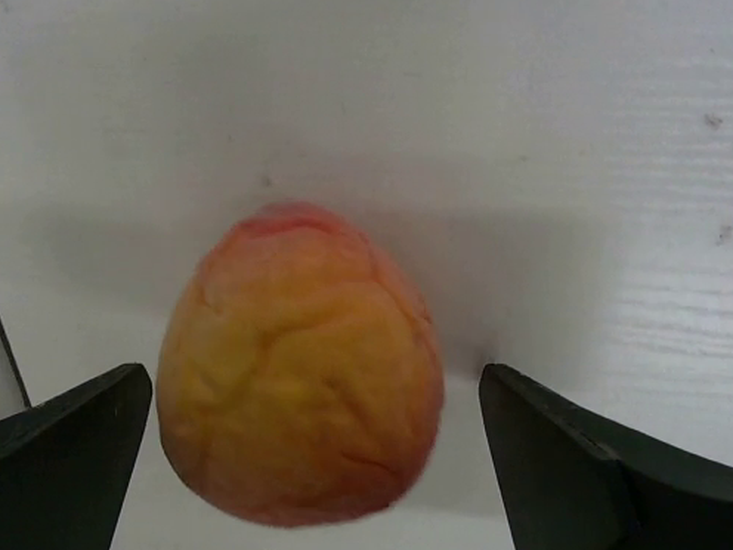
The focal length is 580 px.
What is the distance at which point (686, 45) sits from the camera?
0.385ft

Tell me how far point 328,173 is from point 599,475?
9.0 centimetres

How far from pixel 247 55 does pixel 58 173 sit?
0.219ft

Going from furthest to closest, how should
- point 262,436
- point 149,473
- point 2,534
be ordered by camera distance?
point 149,473, point 262,436, point 2,534

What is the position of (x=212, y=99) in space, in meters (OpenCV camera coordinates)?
(-0.038, -0.042, 0.140)

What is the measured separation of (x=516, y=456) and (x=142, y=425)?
0.314ft

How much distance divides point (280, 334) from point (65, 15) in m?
0.10

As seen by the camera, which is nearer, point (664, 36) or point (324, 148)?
point (664, 36)

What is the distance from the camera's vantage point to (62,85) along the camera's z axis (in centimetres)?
14.7

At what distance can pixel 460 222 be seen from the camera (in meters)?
0.14

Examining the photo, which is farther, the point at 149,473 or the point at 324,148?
the point at 149,473

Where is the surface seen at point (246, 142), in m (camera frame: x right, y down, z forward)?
(-0.030, -0.033, 0.143)

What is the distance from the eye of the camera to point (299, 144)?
0.461 feet

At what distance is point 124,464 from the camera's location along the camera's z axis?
13.2cm

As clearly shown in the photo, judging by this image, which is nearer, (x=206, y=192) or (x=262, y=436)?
(x=262, y=436)

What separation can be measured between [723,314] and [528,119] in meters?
0.06

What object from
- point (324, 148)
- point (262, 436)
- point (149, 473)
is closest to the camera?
point (262, 436)

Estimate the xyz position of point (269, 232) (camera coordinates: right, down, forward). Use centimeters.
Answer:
(-2.1, -0.9, 12.4)

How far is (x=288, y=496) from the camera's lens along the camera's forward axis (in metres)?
0.11

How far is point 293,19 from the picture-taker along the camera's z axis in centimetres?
12.9

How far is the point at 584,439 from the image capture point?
0.09 m

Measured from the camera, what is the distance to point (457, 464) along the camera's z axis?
6.71 inches

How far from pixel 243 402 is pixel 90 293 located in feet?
0.29
